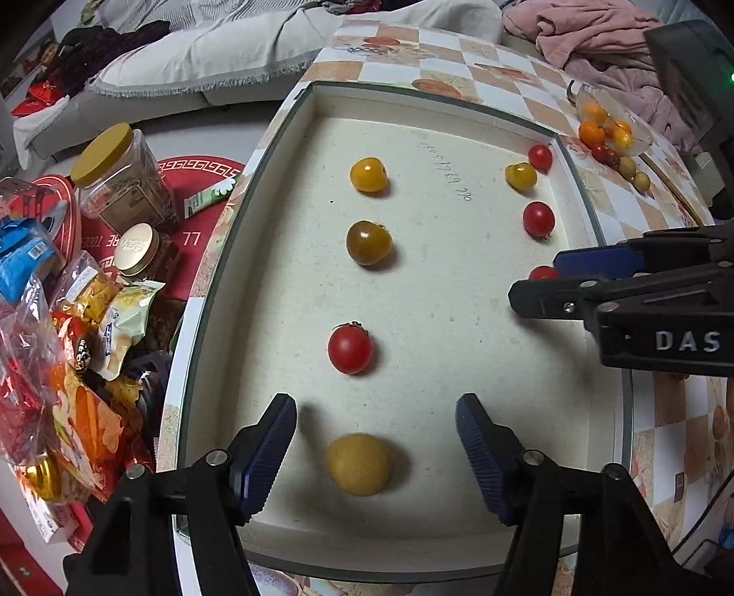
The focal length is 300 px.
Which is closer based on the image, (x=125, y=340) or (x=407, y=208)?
(x=407, y=208)

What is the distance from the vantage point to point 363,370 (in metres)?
0.137

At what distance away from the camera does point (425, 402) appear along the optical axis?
0.132m

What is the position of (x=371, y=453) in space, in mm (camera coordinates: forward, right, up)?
(104, 1, -59)

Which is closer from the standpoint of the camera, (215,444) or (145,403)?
(215,444)

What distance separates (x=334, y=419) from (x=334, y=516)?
0.047 metres

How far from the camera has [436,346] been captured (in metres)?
0.143

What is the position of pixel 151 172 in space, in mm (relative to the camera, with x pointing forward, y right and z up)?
(325, -315, 189)

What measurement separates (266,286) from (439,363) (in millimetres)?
97

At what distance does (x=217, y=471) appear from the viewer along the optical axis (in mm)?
65

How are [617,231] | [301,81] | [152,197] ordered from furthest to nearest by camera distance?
[152,197]
[301,81]
[617,231]

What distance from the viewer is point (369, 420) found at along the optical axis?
12.7 centimetres

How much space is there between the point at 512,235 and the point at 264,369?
0.167 metres

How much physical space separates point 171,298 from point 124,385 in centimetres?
12.2

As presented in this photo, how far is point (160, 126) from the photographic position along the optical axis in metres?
1.069

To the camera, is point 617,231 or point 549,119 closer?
point 617,231

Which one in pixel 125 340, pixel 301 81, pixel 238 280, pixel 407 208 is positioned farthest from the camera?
pixel 301 81

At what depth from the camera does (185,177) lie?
0.444 m

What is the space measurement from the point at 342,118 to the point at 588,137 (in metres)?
0.280

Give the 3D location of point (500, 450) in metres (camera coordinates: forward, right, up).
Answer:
(0.074, 0.040, -0.045)

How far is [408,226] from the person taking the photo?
6.72 inches

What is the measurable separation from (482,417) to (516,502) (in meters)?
0.038

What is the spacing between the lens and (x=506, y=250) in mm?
170
